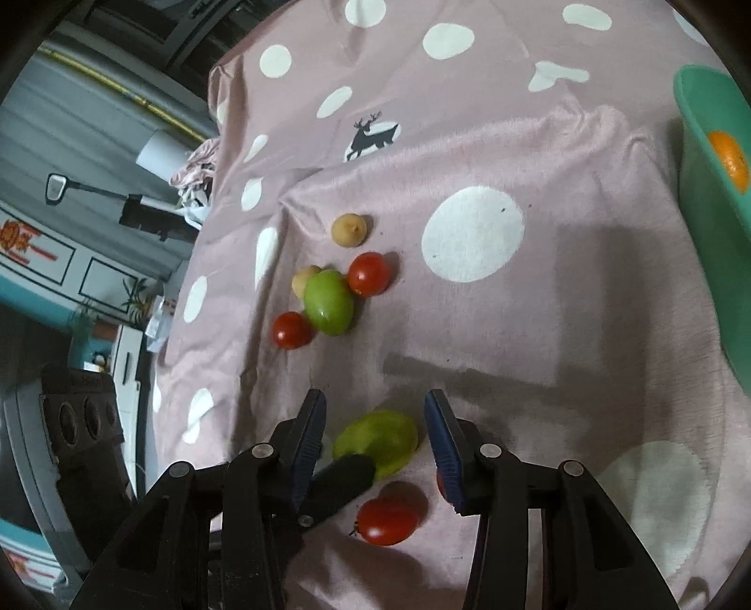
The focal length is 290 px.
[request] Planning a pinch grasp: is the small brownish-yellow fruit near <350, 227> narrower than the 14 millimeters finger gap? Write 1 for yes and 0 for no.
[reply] 0
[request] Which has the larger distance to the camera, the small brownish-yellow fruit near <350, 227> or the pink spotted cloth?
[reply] small brownish-yellow fruit
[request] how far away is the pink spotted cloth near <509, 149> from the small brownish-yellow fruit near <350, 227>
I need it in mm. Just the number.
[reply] 123
